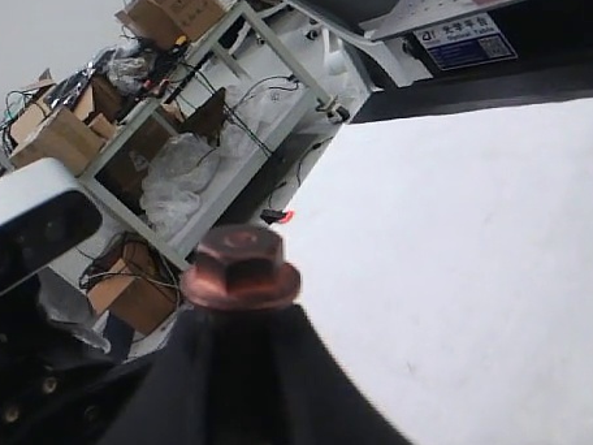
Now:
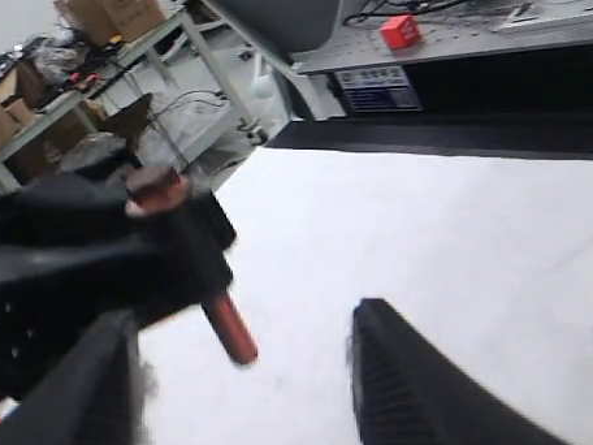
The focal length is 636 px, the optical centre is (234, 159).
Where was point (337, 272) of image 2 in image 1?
[453, 246]
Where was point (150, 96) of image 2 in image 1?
[223, 91]
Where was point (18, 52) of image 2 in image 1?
[91, 69]
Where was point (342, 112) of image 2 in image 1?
[428, 73]
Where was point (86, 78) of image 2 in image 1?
[159, 83]
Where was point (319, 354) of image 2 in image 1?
[448, 337]
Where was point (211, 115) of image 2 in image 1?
[287, 100]
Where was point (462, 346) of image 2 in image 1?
out of view
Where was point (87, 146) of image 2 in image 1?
[171, 149]
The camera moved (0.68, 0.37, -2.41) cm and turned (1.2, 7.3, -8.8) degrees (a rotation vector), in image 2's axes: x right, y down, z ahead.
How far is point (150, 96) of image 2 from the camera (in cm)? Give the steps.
Match in image 1: (223, 91)
Lens distortion: small
Corrected for the turn = (223, 91) rotated by (-1.2, -7.3, 8.8) degrees = (151, 97)
Parallax in x = 151 − 150 = 1 px, too small to triangulate
Depth by eye ≈ 254.5 cm
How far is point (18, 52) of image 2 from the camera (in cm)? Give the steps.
Match in image 1: (91, 69)
Lens distortion: small
Corrected for the turn = (91, 69) rotated by (-1.2, -7.3, 8.8) degrees = (19, 52)
Parallax in x = 19 − 18 = 1 px, too small to triangulate
Depth by eye ≈ 224.1 cm
